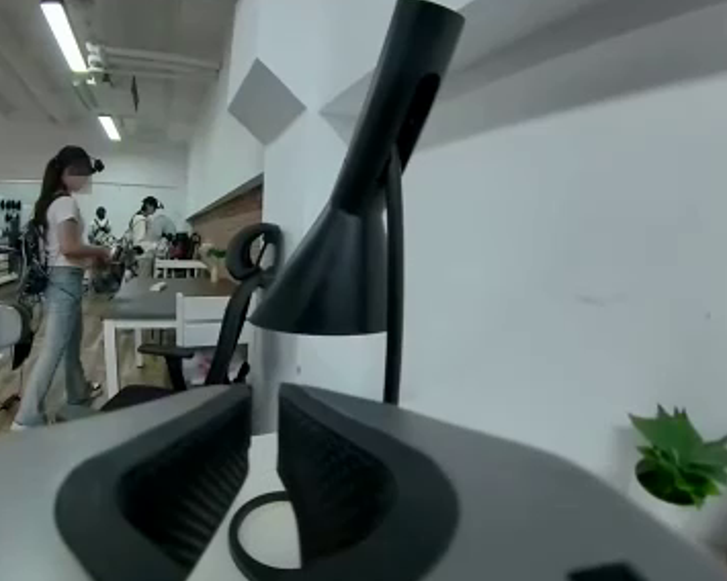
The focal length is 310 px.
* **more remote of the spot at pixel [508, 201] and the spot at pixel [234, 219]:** spot at pixel [234, 219]
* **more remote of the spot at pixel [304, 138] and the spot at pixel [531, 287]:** spot at pixel [304, 138]
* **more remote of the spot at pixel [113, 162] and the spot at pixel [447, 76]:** spot at pixel [113, 162]
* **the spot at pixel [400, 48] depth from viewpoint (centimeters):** 16.3
